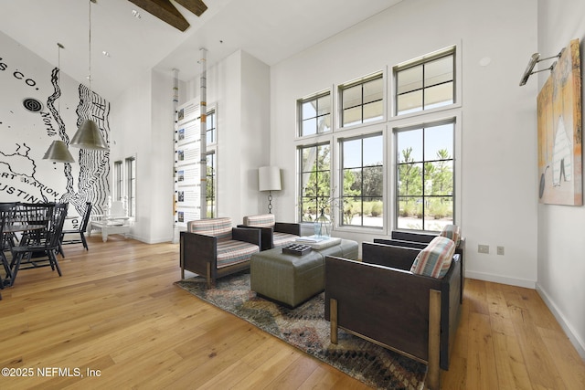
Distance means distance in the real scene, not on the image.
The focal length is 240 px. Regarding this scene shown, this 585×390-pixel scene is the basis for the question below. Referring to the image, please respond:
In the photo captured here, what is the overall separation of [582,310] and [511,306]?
0.74m

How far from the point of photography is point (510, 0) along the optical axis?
2889 mm

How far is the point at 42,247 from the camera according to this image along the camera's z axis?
330 cm

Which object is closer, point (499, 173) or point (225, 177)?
point (499, 173)

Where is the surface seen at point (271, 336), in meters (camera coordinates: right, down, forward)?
(-0.17, 1.11, 1.91)

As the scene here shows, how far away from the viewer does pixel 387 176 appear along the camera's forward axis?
3.81m

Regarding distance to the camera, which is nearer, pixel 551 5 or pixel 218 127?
pixel 551 5

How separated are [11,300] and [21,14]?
19.9 ft

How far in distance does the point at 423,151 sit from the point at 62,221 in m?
5.37

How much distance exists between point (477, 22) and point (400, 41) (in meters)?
0.94

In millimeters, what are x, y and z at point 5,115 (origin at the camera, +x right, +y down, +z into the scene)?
(-6758, -1876, 5773)

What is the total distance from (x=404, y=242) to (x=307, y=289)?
1.09 meters

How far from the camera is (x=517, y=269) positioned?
2.85m

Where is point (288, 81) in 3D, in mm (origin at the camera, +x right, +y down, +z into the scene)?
(-87, -2389, 5160)

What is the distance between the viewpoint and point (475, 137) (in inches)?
122

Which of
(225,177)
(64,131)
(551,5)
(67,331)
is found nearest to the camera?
(67,331)

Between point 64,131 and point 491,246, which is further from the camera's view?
point 64,131

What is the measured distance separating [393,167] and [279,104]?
111 inches

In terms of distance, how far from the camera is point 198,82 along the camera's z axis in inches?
239

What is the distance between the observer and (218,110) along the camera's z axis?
5426 millimetres

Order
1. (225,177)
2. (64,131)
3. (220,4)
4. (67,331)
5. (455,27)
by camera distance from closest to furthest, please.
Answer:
(67,331) < (455,27) < (220,4) < (225,177) < (64,131)

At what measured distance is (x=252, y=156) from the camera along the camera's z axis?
5062 millimetres

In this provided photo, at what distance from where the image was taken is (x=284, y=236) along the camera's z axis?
3973 millimetres
